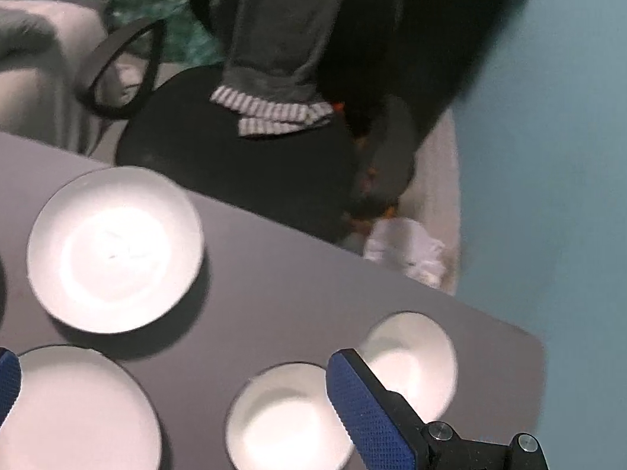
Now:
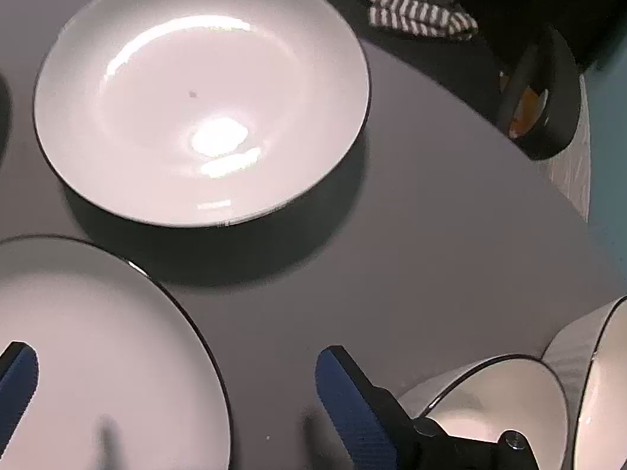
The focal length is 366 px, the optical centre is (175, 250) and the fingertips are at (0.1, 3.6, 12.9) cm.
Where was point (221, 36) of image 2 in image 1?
[125, 219]
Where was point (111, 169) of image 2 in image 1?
[76, 305]
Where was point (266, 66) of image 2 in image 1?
[151, 235]
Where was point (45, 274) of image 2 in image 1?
[52, 365]
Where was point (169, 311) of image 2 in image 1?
[120, 374]
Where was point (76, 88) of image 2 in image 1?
[48, 257]
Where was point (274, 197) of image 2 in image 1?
[159, 311]
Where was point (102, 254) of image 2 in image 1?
[82, 351]
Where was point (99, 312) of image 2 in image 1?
[83, 380]
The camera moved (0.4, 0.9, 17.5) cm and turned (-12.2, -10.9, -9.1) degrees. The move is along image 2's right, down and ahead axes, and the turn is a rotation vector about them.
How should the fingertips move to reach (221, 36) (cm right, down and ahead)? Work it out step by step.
Same point in image 1: (125, 219)
Lens distortion: too large to triangulate
Estimated depth ≈ 18.7 cm
Right of the camera ≈ 2.7 cm
Down from the camera ≈ -12.6 cm
From the fingertips = (right, down, depth) - fingertips = (2.7, -12.6, 18.7) - (0.1, 3.6, 12.9) = (2.6, -16.2, 5.8) cm
Would the fingertips close on that exact spot? no
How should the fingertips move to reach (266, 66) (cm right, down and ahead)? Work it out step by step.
Same point in image 1: (151, 235)
Lens distortion: too large to triangulate
Estimated depth ≈ 17.8 cm
Right of the camera ≈ 5.0 cm
Down from the camera ≈ -10.1 cm
From the fingertips = (right, down, depth) - fingertips = (5.0, -10.1, 17.8) - (0.1, 3.6, 12.9) = (4.9, -13.7, 4.9) cm
Would the fingertips close on that exact spot? no
